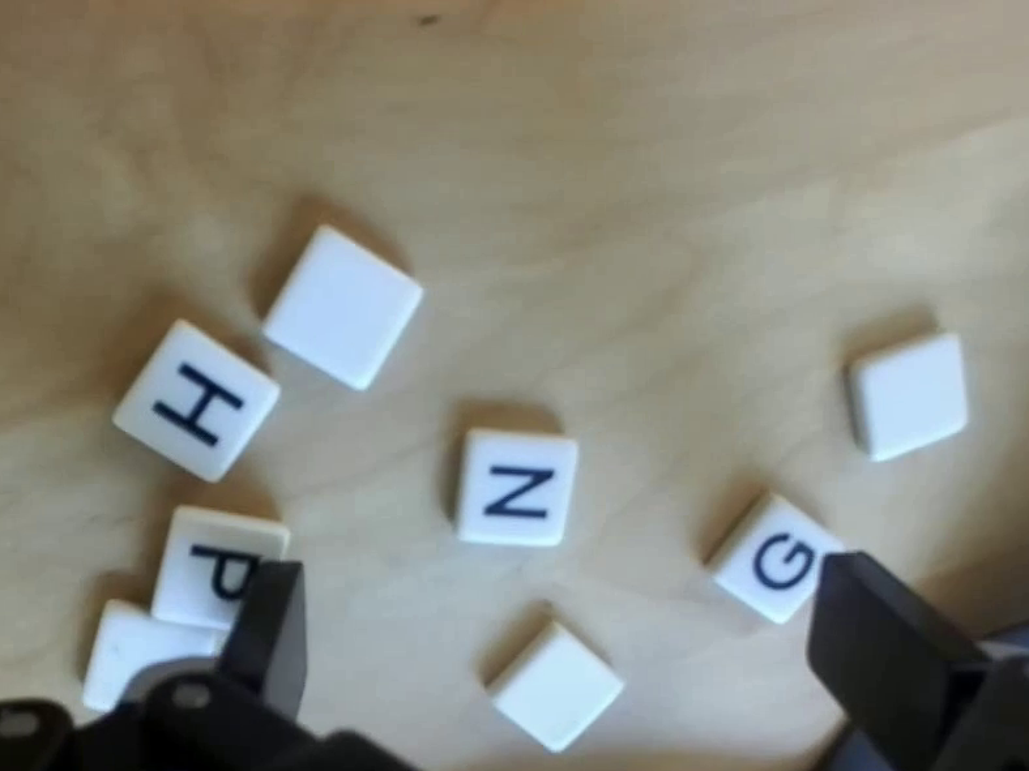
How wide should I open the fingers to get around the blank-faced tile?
approximately 1.9 cm
